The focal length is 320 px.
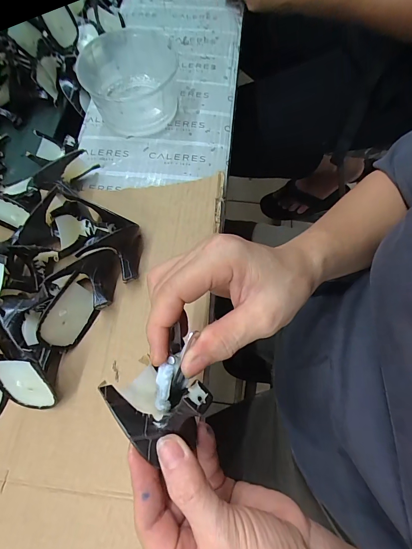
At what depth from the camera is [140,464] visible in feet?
0.61

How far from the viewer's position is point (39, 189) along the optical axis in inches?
14.46

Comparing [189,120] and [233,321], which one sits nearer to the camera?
[233,321]

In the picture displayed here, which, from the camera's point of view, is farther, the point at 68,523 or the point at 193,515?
the point at 68,523

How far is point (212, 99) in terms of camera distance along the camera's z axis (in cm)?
43.6

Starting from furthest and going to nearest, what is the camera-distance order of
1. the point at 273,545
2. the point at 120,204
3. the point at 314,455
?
the point at 120,204
the point at 314,455
the point at 273,545

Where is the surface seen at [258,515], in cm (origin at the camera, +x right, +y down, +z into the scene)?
(3.0, 13.6, 18.1)

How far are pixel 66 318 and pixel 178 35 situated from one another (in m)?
0.47

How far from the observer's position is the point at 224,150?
1.326 feet

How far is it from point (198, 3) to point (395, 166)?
48.3 cm

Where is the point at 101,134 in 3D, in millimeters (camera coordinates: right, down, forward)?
(-135, -181, 414)

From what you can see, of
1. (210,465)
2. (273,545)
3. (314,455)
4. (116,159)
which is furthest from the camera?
(116,159)

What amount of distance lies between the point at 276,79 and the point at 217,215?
424 mm

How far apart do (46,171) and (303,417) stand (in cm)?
37.1

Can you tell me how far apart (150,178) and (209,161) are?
77 mm

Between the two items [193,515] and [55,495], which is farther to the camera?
[55,495]

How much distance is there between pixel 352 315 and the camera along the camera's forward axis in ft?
0.94

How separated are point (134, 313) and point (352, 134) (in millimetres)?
506

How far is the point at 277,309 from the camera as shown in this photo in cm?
20.3

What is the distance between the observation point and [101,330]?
30.9cm

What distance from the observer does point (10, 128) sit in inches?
17.28

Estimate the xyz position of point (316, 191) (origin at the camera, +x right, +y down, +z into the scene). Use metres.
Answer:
(0.308, -0.231, 0.888)

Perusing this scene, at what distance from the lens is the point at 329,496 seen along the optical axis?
1.017ft
